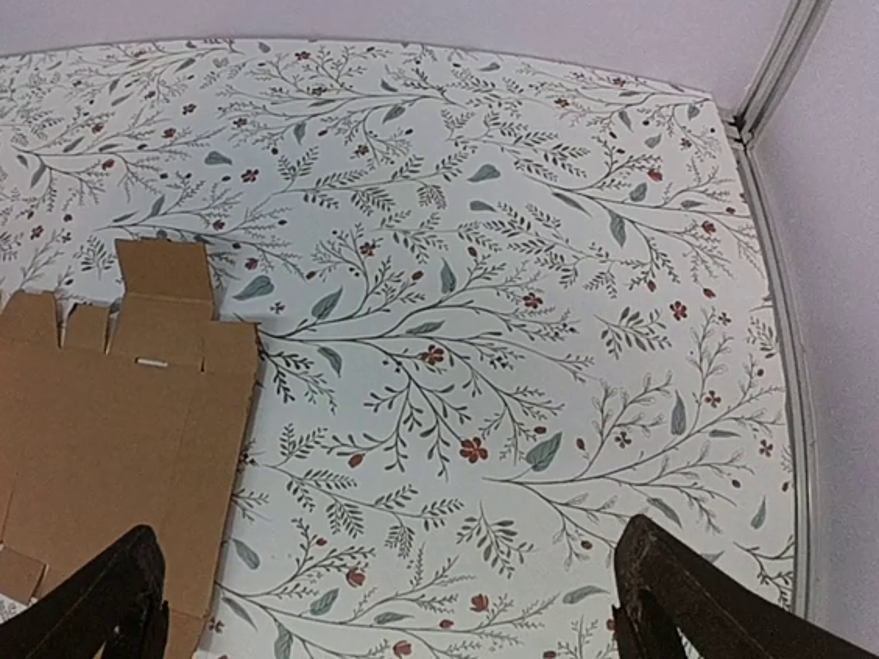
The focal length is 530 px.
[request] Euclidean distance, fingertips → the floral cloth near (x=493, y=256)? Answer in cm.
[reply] Distance from the fingertips to the floral cloth: 35.1 cm.
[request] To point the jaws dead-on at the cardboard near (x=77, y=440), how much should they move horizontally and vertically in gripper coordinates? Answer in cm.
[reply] The in-plane displacement from the gripper axis to the cardboard near (x=77, y=440) amounts to 23.8 cm to the left and 17.1 cm down.
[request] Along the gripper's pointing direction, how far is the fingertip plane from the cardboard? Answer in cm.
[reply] In the pointing direction, the distance still to close between the jaws and the cardboard is 21.1 cm.
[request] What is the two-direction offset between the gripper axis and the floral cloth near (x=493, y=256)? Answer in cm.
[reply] Aligning the claw with the floral cloth near (x=493, y=256) in the gripper's own frame takes 9.0 cm to the right and 6.9 cm down.
